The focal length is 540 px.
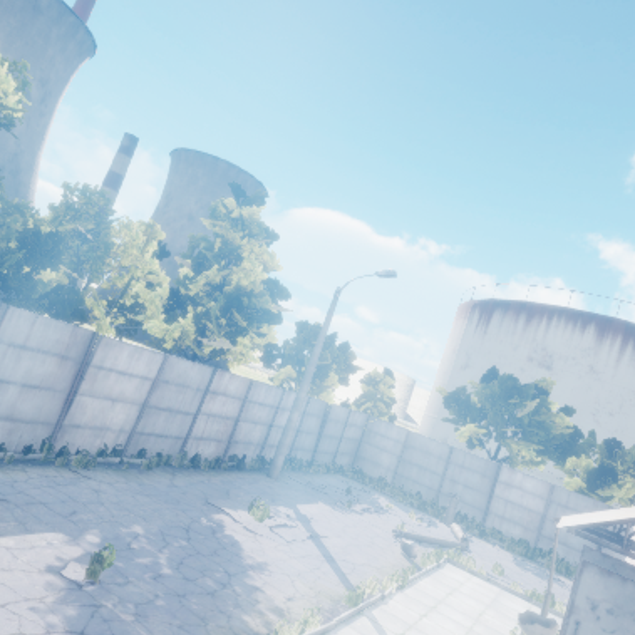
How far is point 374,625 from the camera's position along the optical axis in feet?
39.3

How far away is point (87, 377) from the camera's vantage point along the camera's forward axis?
15.6 meters

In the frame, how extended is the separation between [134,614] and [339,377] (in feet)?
94.8

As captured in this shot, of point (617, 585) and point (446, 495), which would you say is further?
point (446, 495)

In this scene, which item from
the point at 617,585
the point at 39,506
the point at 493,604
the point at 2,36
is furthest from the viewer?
the point at 2,36

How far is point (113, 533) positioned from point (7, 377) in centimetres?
516

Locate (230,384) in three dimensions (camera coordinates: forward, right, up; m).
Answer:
(21.97, -3.62, -2.75)

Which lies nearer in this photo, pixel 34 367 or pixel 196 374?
pixel 34 367

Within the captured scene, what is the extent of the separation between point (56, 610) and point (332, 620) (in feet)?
18.1

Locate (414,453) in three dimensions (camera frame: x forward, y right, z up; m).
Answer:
(34.25, 6.07, -8.57)

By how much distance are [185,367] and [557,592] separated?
1721cm

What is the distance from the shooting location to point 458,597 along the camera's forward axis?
16.3 meters

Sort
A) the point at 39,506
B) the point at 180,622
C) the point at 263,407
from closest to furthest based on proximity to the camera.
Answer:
the point at 180,622
the point at 39,506
the point at 263,407

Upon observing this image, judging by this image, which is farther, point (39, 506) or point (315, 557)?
point (315, 557)

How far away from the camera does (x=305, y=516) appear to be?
18741 millimetres

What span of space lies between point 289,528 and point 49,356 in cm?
874

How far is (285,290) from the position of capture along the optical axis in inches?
940

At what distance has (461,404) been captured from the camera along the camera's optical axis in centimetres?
3482

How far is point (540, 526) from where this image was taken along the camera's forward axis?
30386mm

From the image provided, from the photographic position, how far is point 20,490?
477 inches

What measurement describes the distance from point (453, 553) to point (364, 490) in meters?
9.30

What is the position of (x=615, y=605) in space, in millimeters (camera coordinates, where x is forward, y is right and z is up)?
(8299, 4475, -4338)

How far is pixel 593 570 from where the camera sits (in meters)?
8.52
